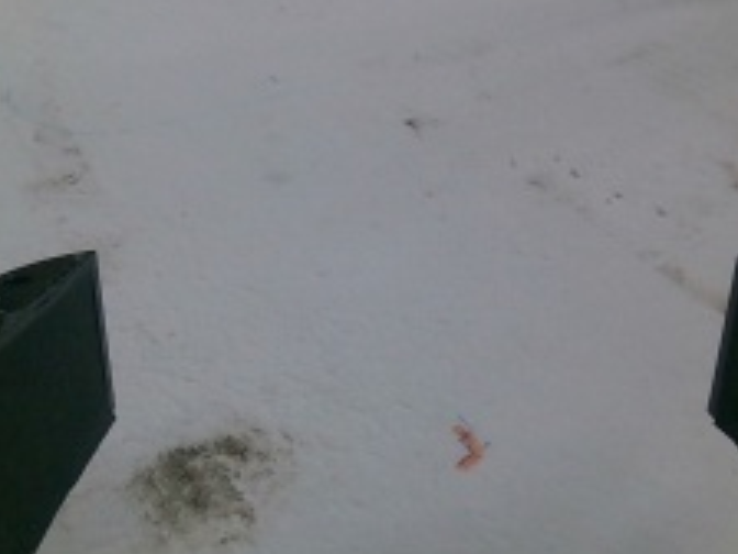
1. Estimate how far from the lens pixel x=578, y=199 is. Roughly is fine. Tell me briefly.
It's about 23 centimeters away.
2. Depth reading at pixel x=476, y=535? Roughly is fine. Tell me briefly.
Maybe 14 centimeters.
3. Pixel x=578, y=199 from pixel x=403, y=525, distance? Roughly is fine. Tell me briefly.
The distance is about 13 centimeters.
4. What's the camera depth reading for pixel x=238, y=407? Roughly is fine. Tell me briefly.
About 15 centimeters from the camera.
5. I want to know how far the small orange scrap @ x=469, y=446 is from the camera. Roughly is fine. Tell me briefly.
15 centimeters or so.
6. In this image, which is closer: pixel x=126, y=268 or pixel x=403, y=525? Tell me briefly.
pixel x=403, y=525
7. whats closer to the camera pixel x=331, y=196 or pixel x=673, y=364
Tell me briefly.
It looks like pixel x=673, y=364 is nearer.
